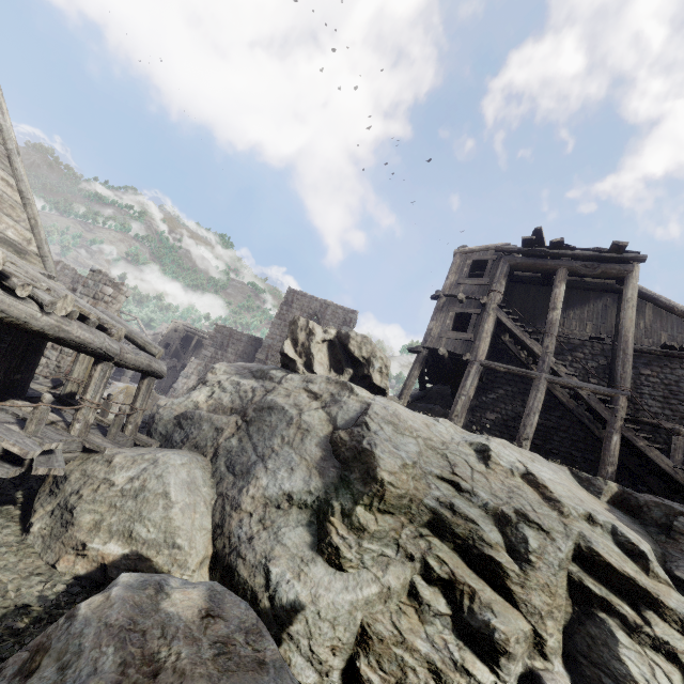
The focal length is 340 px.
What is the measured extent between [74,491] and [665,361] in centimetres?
1904

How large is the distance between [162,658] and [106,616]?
53cm

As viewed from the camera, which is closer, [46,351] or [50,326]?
[50,326]

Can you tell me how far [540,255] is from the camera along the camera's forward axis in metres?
14.9

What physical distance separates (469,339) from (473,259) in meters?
4.15

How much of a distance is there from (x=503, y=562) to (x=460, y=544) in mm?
792

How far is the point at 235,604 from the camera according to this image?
274cm

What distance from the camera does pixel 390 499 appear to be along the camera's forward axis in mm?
6871

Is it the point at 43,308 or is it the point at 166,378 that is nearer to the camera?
the point at 43,308

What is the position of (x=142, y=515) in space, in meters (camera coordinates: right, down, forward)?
(-3.93, 3.42, 6.74)

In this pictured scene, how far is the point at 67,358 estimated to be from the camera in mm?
13852

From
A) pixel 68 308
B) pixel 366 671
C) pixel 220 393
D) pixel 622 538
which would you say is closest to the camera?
pixel 366 671

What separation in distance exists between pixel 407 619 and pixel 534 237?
13886mm

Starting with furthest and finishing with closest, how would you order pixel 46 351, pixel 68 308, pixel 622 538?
pixel 46 351 > pixel 622 538 > pixel 68 308

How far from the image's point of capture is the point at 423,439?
336 inches

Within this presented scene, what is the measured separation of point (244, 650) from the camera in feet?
7.45

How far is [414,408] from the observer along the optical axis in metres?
15.0

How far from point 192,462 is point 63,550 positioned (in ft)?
8.92

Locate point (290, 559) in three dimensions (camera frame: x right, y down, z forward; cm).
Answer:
(-97, 407, 641)

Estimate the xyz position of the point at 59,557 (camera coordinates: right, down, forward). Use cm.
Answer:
(-519, 395, 627)

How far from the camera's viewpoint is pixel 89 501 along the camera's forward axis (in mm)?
6859

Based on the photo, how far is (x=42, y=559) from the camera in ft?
20.7

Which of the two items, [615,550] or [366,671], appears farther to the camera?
[615,550]
